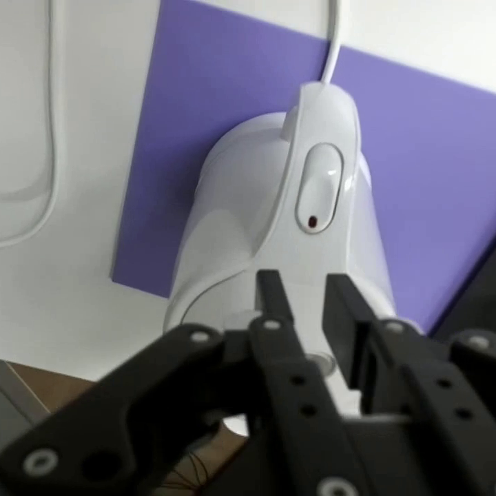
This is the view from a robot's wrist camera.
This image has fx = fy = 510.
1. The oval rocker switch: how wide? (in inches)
~0.7in
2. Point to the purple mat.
(431, 152)
